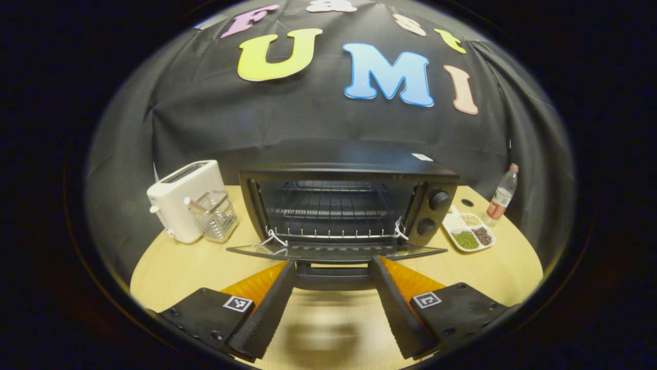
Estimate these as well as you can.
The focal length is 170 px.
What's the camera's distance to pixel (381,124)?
49.8 centimeters.
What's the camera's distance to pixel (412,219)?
24.7 centimeters.
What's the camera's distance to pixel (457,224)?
32.2 centimeters.
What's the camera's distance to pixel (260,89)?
41.4 centimeters.
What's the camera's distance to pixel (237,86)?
39.1 centimeters.
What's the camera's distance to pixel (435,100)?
43.2 centimeters.
